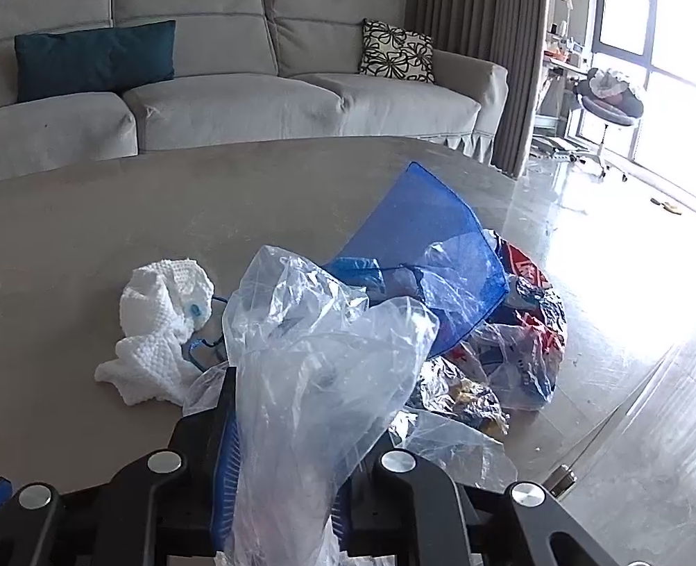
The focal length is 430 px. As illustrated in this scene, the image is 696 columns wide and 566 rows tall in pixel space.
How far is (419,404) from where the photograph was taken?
0.711 feet

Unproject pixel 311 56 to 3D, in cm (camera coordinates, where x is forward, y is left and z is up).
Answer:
(182.3, 14.1, 107.4)

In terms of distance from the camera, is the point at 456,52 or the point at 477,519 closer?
the point at 477,519

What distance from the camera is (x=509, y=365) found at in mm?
270

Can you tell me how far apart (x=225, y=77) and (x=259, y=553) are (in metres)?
1.727

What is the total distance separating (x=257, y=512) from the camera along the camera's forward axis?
87 mm

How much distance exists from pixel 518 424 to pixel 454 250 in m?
0.131

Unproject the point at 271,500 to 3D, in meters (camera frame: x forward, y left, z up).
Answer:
(0.087, 0.016, -0.049)

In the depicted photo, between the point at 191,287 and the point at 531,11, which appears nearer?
the point at 191,287

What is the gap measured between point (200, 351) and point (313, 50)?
6.309 feet

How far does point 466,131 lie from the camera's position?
183.9 centimetres

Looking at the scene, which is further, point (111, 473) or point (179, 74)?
point (179, 74)

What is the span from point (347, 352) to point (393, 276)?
181mm

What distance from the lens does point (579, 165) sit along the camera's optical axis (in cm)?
282.8

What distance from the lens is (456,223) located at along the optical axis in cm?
25.5

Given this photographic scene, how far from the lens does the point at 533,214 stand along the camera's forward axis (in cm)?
60.4

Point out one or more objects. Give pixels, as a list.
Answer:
- clear bag (318, 413)

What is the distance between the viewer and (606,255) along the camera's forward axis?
530 mm
